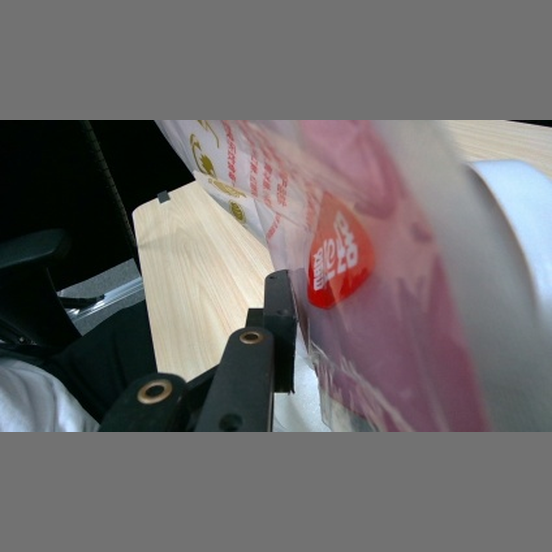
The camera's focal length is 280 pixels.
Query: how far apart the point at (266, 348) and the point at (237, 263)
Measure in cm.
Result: 29.2 cm
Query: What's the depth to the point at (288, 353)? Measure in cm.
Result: 8.2 cm
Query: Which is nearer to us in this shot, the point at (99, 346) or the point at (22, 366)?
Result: the point at (22, 366)
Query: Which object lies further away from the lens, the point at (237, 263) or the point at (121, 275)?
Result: the point at (121, 275)
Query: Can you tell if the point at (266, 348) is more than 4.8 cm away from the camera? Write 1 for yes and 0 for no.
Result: 1
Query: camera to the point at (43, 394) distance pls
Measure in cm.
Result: 30.2 cm
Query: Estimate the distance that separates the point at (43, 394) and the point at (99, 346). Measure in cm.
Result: 9.9 cm
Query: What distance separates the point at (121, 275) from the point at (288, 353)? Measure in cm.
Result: 154.3 cm
